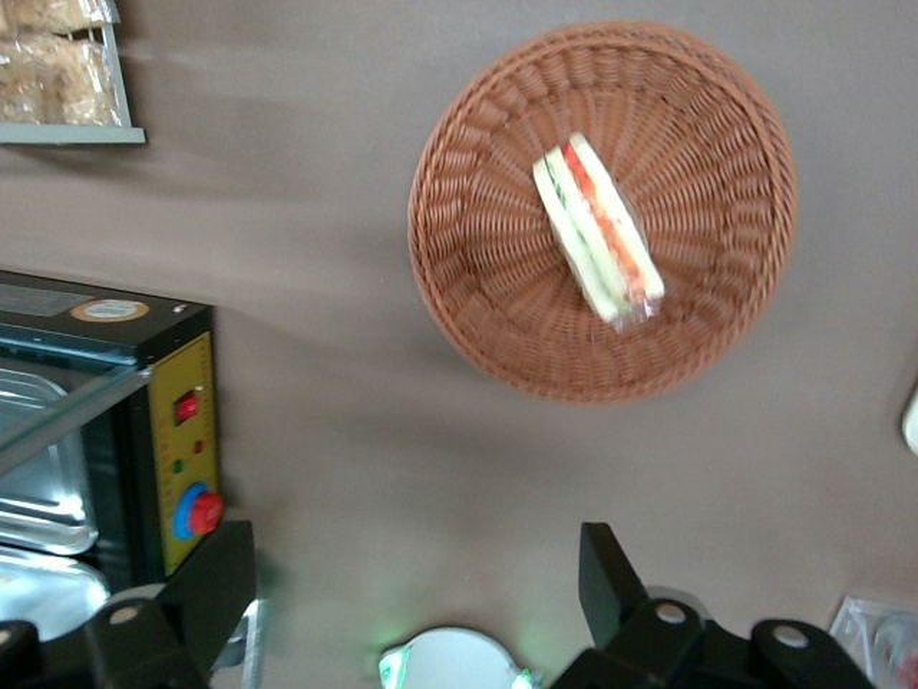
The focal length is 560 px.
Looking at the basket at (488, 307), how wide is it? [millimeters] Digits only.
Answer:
288
